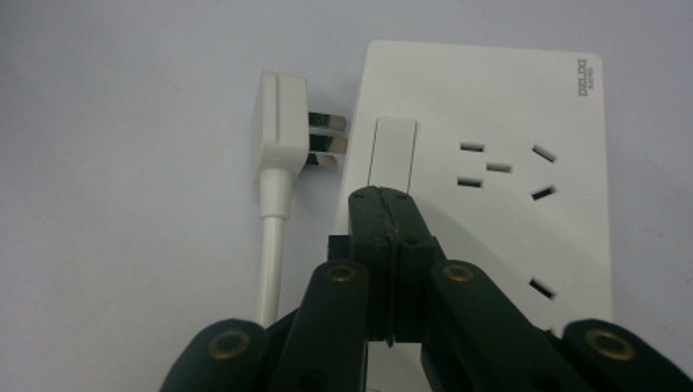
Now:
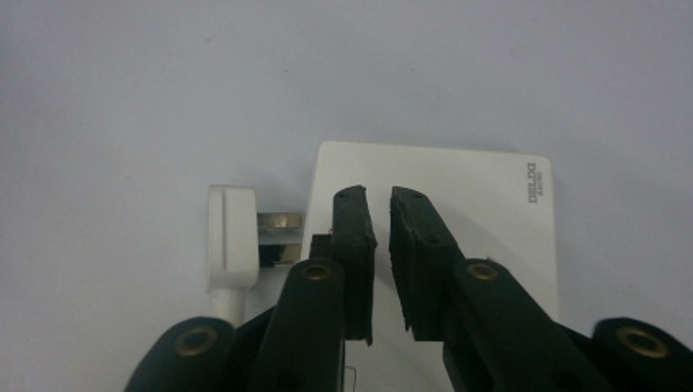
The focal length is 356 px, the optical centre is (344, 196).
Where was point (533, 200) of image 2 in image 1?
[583, 93]
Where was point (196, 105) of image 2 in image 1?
[242, 23]
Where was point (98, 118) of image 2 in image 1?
[148, 36]
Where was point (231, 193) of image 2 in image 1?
[284, 78]
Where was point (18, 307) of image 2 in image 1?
[74, 203]
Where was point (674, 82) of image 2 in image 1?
out of view
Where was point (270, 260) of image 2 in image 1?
[316, 152]
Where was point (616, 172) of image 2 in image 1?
[669, 85]
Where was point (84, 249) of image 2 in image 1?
[133, 152]
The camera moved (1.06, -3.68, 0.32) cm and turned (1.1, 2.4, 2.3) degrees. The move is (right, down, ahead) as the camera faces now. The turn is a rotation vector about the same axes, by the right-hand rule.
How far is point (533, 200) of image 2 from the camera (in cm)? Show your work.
Same point in image 1: (583, 93)
Lens distortion: small
Without the rotation = (583, 93) rotated by (-1.1, -2.4, -2.3) degrees = (557, 94)
Disparity in y = 94 - 200 = -106 px
Pixels from centre = 94 - 196 = -102 px
Depth = (focal length * move down - pixels from centre * move ahead) / disparity = (356 * (-3.68) - (-102) * 0.32) / (-106) = (-1310.08 - (-32.64)) / (-106) = -1277.44 / (-106) = 12.1 cm
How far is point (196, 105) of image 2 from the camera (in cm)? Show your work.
Same point in image 1: (242, 23)
Lens distortion: small
Without the rotation = (242, 23) rotated by (-1.1, -2.4, -2.3) degrees = (220, 34)
Disparity in y = 34 - 105 = -71 px
Pixels from centre = 34 - 196 = -162 px
Depth = (focal length * move down - pixels from centre * move ahead) / disparity = (356 * (-3.68) - (-162) * 0.32) / (-71) = (-1310.08 - (-51.84)) / (-71) = -1258.24 / (-71) = 17.7 cm
